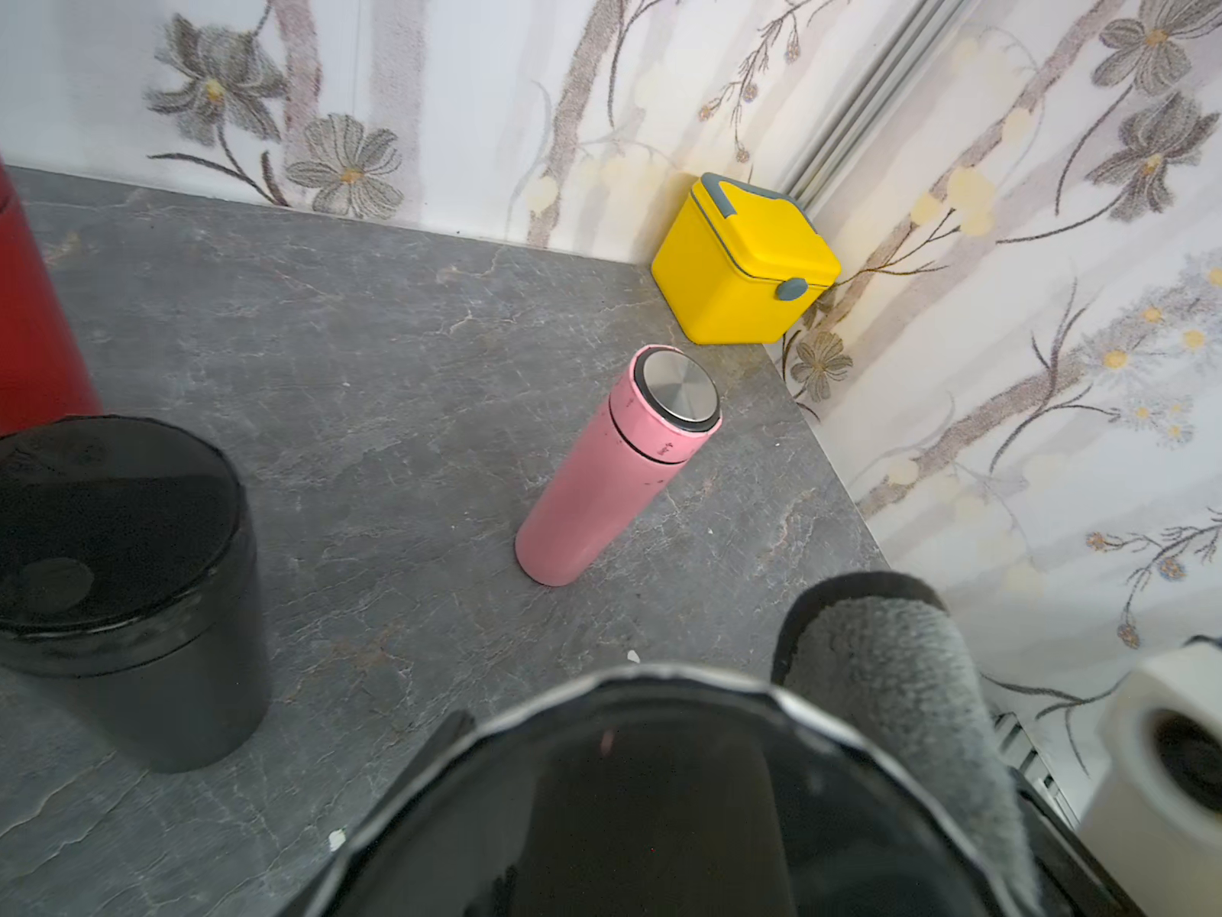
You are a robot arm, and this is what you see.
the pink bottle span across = 5.9 centimeters
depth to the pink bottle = 28.0 centimeters
